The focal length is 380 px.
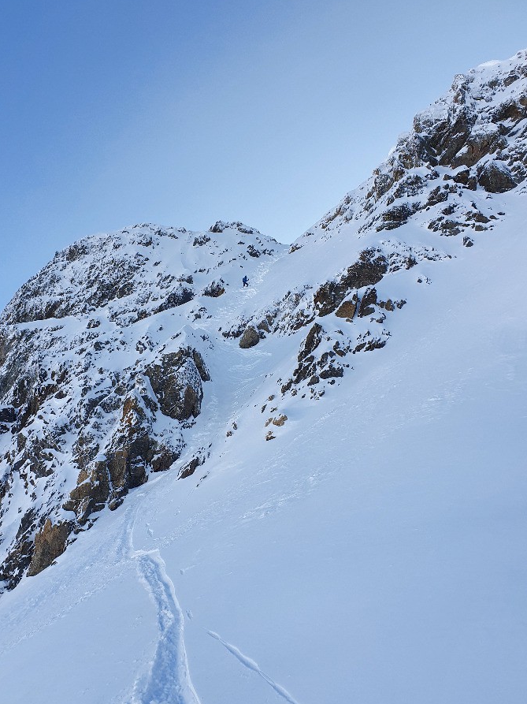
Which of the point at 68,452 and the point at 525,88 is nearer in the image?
the point at 68,452

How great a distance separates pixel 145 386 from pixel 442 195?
118ft

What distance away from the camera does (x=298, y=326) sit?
120ft

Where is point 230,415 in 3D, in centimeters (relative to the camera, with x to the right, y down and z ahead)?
(-271, 525, 3083)

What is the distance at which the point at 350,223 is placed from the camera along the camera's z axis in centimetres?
5167

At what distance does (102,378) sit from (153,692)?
30.8 metres

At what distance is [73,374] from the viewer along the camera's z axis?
36149 mm

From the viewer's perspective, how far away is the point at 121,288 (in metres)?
60.9

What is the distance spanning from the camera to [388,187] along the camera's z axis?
48.0m

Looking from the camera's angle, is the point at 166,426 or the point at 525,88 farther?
the point at 525,88

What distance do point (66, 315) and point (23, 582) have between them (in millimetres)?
44160

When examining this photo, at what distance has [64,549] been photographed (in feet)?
80.2

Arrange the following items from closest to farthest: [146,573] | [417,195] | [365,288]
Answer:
[146,573], [365,288], [417,195]

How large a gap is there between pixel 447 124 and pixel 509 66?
12.8 m

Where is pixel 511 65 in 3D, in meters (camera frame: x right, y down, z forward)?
(32.53, -37.47, 49.60)

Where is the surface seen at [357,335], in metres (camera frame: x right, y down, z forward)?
(6.47, -1.14, 25.92)

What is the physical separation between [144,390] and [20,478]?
12.6 metres

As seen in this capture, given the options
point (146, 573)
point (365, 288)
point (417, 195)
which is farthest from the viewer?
point (417, 195)

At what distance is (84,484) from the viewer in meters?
27.6

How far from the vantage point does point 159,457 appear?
28.9 m

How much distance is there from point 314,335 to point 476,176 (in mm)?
30520

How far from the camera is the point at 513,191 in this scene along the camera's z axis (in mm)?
38857

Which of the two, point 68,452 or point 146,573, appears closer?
point 146,573
